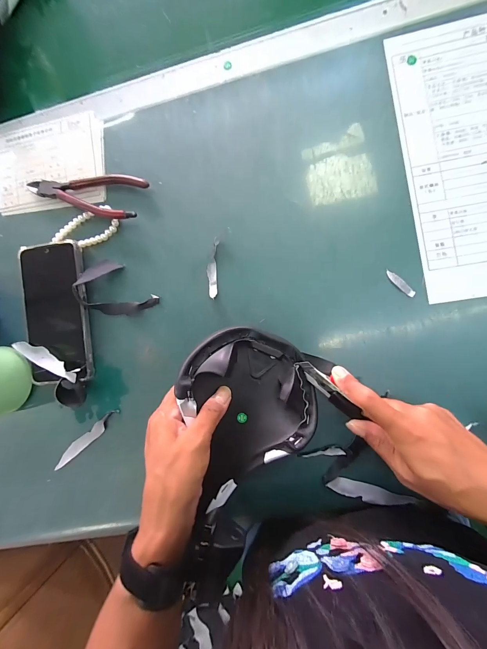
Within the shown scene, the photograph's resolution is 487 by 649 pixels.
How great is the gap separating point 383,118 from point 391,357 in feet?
0.86

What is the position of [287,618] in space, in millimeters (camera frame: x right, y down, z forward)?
(24, 160, 154)

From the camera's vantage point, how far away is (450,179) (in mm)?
299

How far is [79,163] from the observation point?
0.36m

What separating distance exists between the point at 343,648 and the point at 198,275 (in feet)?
0.99

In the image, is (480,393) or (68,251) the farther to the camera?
(68,251)

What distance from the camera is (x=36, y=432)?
36.1 centimetres

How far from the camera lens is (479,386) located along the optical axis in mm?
284

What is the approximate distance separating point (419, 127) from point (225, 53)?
0.24 meters

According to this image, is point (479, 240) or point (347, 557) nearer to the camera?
point (347, 557)

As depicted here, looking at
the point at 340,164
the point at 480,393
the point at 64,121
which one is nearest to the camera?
the point at 480,393

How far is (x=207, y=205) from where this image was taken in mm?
333

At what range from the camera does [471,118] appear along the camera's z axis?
29.9cm

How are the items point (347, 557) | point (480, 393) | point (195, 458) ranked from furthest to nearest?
point (480, 393) > point (195, 458) > point (347, 557)

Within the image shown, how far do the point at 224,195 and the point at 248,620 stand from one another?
363 millimetres

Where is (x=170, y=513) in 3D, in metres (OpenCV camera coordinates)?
(-0.057, 0.146, 0.218)

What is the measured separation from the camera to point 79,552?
0.49 metres

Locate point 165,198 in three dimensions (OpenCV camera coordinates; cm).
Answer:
(-9.5, -15.2, 34.0)

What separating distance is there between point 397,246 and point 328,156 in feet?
0.42

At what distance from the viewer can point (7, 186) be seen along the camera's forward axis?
37.4cm

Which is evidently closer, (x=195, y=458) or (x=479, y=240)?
(x=195, y=458)

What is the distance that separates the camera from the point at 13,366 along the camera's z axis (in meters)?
0.34

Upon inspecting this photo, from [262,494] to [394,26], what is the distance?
54.2 cm
